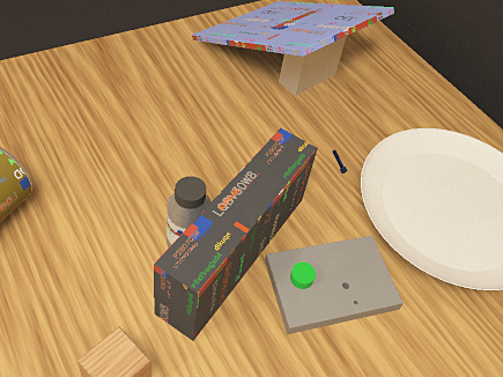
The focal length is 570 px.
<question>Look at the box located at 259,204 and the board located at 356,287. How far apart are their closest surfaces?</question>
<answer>~0.3 in</answer>
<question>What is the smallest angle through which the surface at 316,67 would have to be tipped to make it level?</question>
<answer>~90 deg</answer>
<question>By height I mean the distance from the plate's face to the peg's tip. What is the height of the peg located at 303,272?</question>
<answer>~0.4 in</answer>
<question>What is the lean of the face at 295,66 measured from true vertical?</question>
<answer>~1 deg</answer>
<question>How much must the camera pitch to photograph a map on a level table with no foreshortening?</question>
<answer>~39 deg</answer>
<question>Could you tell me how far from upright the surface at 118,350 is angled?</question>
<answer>~90 deg</answer>
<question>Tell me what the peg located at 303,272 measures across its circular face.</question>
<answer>~1.0 in</answer>
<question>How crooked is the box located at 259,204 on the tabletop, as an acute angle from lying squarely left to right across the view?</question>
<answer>~57 deg</answer>
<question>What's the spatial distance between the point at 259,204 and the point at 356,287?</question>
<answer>~5.6 in</answer>
